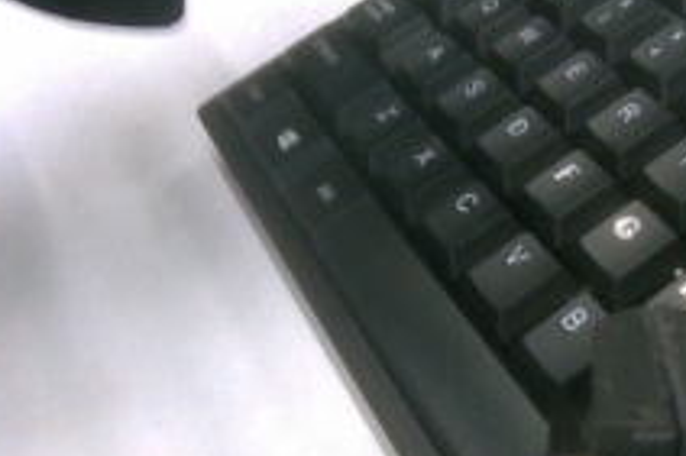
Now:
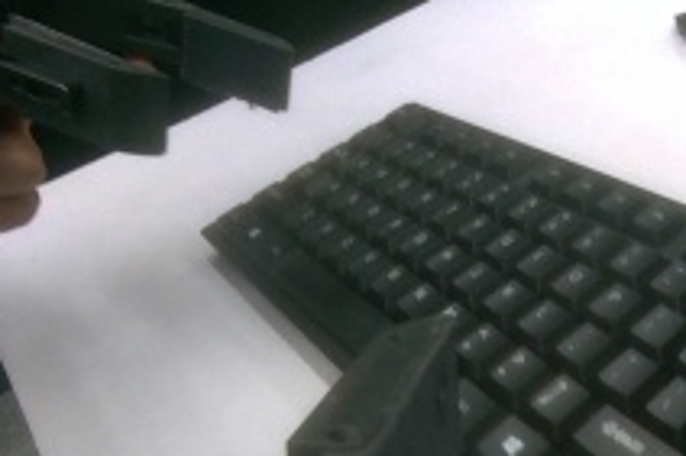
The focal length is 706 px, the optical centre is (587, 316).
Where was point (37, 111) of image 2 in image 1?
moved
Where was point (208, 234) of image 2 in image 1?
[209, 119]
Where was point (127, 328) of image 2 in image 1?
[80, 287]
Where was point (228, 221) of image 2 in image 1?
[241, 101]
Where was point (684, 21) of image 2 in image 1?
out of view
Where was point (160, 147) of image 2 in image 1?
moved
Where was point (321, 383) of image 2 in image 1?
out of view
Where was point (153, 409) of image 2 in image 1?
out of view
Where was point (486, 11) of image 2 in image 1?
out of view
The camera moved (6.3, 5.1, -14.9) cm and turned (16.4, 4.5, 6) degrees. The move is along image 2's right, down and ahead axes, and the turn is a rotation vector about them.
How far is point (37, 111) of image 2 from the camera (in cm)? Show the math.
Same point in image 1: it moved, so can't triangulate
Estimated depth ≈ 19.0 cm
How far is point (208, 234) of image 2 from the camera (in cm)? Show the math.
Same point in image 1: (209, 119)
Lens distortion: small
With the camera's turn undone = (209, 119) rotated by (-16.4, -4.5, -6) degrees = (139, 365)
Disparity in y = 365 - 234 = 131 px
Pixels from centre = 365 - 316 = 49 px
Depth = (focal length · move down - pixels from centre · move ahead) / disparity = (706 · 5.1 - 49 · (-14.9)) / 131 = (3600.6 - (-730.1)) / 131 = 4330.7 / 131 = 33.1 cm
